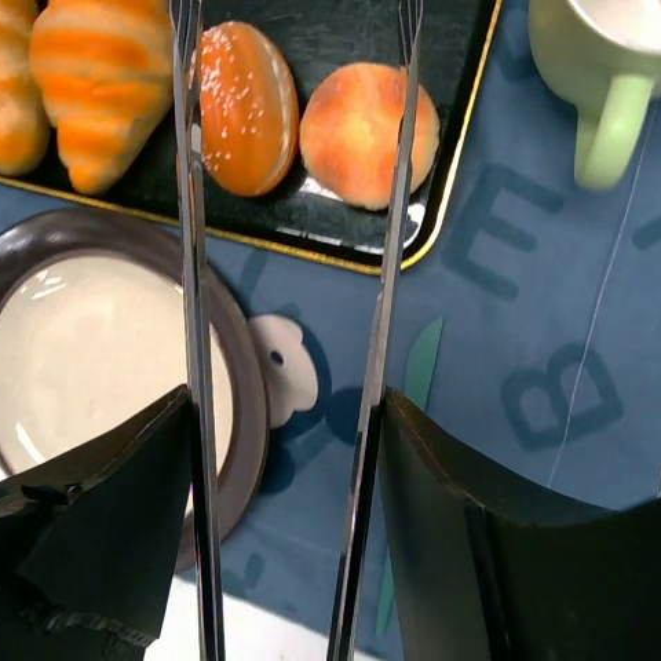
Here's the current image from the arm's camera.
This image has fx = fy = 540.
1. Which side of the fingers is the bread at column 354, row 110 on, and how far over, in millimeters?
25 mm right.
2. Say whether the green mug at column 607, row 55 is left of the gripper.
No.
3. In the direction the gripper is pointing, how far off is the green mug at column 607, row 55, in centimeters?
10.2 cm.
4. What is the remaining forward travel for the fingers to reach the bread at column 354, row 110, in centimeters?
15.4 cm.
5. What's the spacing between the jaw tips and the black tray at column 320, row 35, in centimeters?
21.7 cm.
